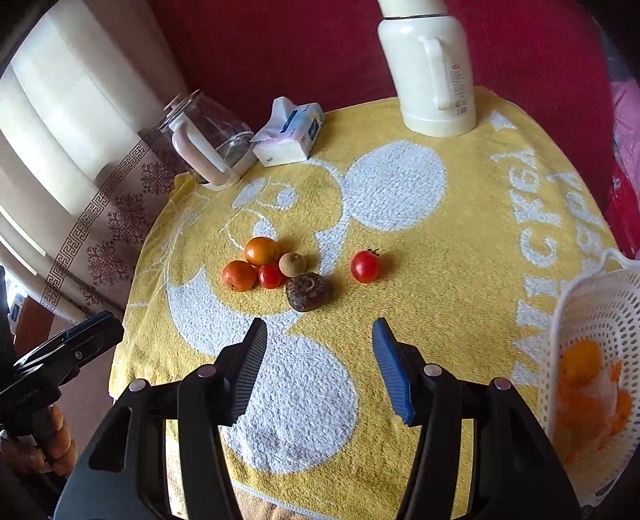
1. Looking at this photo, what's the depth of point (203, 74)?
Somewhere near 724 millimetres.
2. how far between point (431, 69) and point (411, 135)
129 millimetres or so.
3. In terms of distance to the camera, which is greater: point (149, 317) or point (383, 238)?
I'd go with point (149, 317).
4. nearer the camera? point (411, 135) or point (431, 69)
Point (431, 69), it seems.
5. please estimate depth for point (270, 186)
Estimated at 380 millimetres.
6. Check whether the distance from the camera to point (313, 210) is below 480 millimetres. Answer yes or no.
yes
